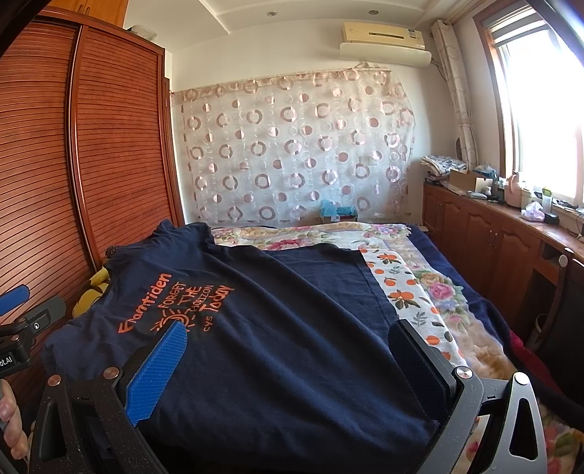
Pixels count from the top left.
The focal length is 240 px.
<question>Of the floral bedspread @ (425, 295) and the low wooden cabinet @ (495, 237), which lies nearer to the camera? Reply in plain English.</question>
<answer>In the comparison between the floral bedspread @ (425, 295) and the low wooden cabinet @ (495, 237), the closer to the camera is the floral bedspread.</answer>
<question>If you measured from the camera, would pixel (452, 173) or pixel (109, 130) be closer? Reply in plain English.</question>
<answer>Weighing pixel (452, 173) against pixel (109, 130) for camera distance, the nearer is pixel (109, 130).</answer>
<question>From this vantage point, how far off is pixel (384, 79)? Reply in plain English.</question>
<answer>The distance between the camera and pixel (384, 79) comes out to 172.8 centimeters.</answer>
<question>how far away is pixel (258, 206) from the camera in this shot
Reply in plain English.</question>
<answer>By my estimate, pixel (258, 206) is 225.2 centimeters from the camera.</answer>
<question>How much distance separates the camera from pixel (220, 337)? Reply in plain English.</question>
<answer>From the lens, pixel (220, 337) is about 33.7 centimeters away.</answer>
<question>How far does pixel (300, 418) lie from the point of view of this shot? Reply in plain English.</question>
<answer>In camera coordinates, pixel (300, 418) has a depth of 20.2 centimeters.</answer>
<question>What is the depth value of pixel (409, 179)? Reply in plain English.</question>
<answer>The distance between the lens and pixel (409, 179) is 200.0 centimeters.</answer>
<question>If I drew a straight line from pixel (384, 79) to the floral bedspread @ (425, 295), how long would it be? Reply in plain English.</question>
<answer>The distance separating pixel (384, 79) and the floral bedspread @ (425, 295) is roughly 213.2 centimeters.</answer>
